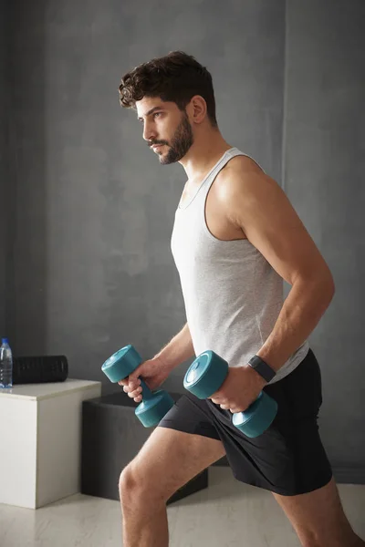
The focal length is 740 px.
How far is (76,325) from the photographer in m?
4.02

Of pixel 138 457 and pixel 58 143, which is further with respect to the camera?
pixel 58 143

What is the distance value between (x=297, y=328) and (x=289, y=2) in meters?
2.39

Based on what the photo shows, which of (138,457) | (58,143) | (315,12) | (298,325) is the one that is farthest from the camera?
(58,143)

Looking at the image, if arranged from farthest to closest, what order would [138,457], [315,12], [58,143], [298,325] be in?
[58,143]
[315,12]
[138,457]
[298,325]

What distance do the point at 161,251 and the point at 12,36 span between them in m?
1.48

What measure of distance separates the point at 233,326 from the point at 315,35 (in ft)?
7.17

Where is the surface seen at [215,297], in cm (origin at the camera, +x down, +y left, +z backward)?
(6, -8, -171)

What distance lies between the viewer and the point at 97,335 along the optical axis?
3.97 meters

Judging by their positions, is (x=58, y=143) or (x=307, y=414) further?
(x=58, y=143)

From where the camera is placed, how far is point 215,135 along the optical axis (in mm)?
1844

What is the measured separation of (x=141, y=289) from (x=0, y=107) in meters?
1.28

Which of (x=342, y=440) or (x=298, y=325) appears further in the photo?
(x=342, y=440)

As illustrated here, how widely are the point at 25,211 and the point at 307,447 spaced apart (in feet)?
9.24

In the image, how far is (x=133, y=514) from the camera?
1773 mm

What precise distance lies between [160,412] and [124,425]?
1377 mm

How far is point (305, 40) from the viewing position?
11.3 ft

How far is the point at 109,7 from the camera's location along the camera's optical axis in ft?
12.9

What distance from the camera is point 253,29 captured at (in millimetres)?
3668

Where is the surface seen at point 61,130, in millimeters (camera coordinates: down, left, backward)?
(-779, 660, -4035)

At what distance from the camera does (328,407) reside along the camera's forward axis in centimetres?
353

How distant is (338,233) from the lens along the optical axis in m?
3.45

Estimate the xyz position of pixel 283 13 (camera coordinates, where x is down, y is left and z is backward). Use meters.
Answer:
(-1.27, -0.49, -3.61)
